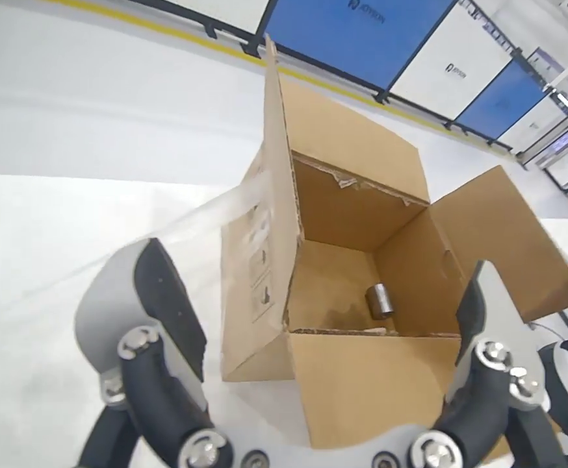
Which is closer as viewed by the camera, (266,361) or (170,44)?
(266,361)

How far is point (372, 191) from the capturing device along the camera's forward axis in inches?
18.21

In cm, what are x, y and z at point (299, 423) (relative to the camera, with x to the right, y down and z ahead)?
(1.7, 22.6, 35.5)

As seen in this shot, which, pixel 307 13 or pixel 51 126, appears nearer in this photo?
pixel 51 126

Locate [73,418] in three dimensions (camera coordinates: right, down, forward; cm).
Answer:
(-19.1, 16.6, 28.2)

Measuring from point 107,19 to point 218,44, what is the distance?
679mm

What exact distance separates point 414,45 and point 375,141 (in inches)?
116.56

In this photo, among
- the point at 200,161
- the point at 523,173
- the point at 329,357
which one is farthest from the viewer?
the point at 523,173

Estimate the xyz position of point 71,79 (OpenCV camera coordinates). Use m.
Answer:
(-0.912, -0.664, 1.415)

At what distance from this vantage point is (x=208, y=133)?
163.3 cm

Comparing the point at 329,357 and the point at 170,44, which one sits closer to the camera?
the point at 329,357

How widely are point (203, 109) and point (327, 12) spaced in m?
1.40

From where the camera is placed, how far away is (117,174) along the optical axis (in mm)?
1246

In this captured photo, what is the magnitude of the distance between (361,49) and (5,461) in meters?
3.13

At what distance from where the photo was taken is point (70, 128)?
4.164 ft

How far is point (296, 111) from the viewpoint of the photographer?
0.41 metres

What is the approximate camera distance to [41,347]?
30.5 cm

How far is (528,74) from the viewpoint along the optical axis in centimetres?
342.2

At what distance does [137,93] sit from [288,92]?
1.41 m

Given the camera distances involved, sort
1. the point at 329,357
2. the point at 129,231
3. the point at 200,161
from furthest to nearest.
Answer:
1. the point at 200,161
2. the point at 129,231
3. the point at 329,357

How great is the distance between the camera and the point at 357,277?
21.28 inches

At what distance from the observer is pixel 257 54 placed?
7.743 feet

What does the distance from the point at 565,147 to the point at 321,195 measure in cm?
702.3
